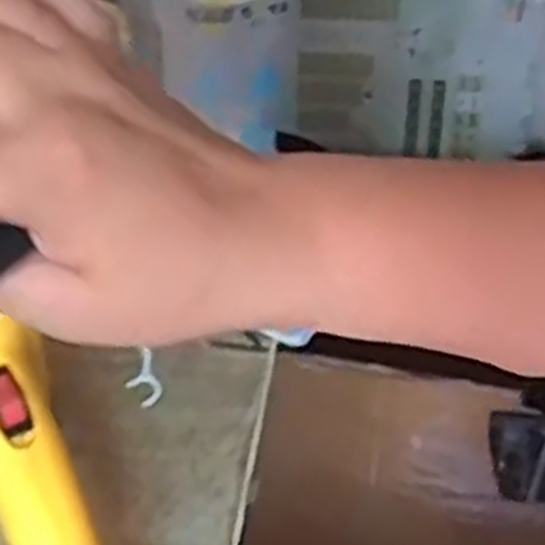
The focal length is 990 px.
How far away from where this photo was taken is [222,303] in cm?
26.2

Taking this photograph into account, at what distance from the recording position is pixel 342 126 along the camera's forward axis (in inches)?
60.31

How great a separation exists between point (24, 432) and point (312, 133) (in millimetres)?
1150

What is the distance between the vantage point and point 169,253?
0.25m

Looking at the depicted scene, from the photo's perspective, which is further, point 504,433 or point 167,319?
point 504,433

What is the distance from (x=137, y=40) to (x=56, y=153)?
15.54 inches

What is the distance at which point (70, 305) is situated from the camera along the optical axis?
0.818 feet

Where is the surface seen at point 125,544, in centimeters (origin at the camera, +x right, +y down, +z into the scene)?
(-7.0, 12.8, 49.4)

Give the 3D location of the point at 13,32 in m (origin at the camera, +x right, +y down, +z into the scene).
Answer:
(-0.065, -0.060, 0.243)

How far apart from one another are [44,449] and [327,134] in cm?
116.9

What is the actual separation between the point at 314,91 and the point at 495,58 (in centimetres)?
28.6

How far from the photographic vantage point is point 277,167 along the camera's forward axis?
10.90 inches

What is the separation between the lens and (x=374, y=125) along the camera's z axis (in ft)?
5.07

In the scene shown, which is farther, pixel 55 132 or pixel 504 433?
pixel 504 433

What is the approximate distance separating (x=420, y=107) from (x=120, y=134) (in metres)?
1.34

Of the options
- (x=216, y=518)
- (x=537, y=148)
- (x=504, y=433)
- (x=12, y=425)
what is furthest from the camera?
(x=537, y=148)

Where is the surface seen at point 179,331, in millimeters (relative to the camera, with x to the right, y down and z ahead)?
(-24, 15, 260)

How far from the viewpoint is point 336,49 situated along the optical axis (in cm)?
147.6

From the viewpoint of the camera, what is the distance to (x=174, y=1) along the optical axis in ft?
1.84

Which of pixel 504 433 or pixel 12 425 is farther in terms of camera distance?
pixel 12 425

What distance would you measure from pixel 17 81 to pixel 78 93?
0.050 ft

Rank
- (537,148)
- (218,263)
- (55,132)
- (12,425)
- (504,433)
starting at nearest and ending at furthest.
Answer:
(55,132), (218,263), (504,433), (12,425), (537,148)

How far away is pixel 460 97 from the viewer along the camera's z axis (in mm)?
1519
